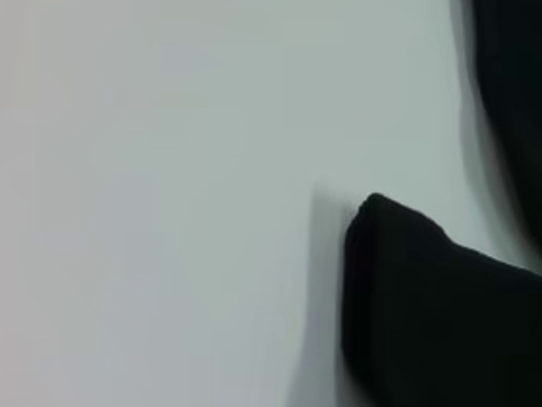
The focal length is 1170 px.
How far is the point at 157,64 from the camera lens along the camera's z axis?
26.3 centimetres

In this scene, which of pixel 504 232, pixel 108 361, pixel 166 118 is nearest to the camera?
pixel 108 361

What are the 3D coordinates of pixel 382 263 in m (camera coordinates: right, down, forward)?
(0.025, 0.013, 0.260)

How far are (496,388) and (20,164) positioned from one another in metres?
0.11

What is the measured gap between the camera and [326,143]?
0.28m

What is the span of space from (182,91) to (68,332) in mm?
74

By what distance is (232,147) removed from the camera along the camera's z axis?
0.26 metres

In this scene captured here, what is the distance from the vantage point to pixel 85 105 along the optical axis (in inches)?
9.60

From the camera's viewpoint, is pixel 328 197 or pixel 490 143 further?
pixel 490 143

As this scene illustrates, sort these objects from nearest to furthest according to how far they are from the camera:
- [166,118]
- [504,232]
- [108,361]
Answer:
[108,361]
[166,118]
[504,232]

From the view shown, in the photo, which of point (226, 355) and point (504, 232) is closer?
point (226, 355)

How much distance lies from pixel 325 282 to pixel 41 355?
0.228ft

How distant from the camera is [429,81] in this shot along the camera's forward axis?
32.1cm

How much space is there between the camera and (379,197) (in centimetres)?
27.2

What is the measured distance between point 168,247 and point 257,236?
0.90 inches

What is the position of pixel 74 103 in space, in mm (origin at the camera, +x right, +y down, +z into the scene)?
(-39, -20, 242)

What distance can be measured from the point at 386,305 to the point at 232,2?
0.09 meters

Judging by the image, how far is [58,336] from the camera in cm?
20.6

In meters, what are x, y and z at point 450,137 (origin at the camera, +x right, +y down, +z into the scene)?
(0.048, -0.018, 0.310)

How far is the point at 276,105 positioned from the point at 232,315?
66mm

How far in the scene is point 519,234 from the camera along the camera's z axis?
301 millimetres

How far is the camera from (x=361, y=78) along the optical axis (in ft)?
1.00
